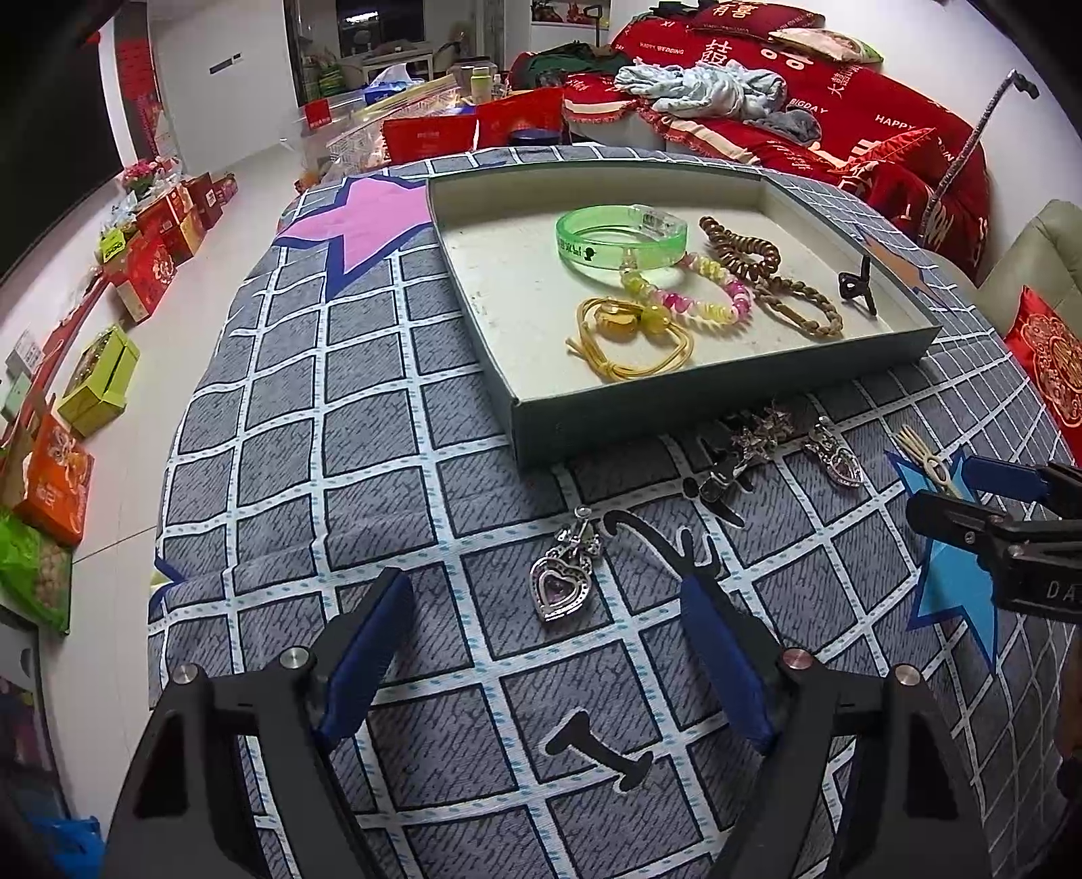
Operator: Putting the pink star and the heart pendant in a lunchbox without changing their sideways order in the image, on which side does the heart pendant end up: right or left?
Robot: Right.
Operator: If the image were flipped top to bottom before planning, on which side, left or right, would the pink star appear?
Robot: Left.
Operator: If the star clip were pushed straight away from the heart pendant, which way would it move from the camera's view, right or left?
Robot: Right.
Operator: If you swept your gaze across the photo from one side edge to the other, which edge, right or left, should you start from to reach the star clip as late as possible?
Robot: Left.
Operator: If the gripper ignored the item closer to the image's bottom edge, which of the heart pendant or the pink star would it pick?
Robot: The pink star.
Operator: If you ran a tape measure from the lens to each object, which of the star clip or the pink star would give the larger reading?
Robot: The pink star.
